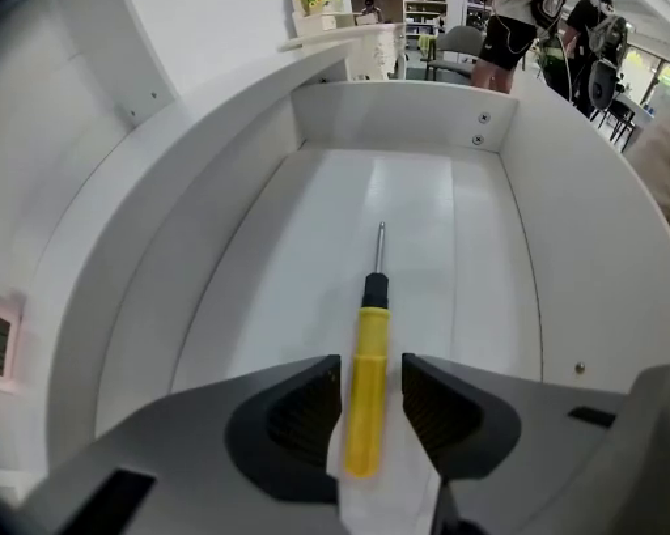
how much further back is pixel (476, 168) compared to the spot at (367, 335)
Answer in centimetres. Return JSON. -> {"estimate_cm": 6.8}
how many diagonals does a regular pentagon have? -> a regular pentagon has five diagonals.
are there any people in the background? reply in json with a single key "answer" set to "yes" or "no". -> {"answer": "yes"}
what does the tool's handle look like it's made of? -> it looks like it's made of plastic.
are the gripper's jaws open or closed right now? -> the jaws are open, with a gap between them.
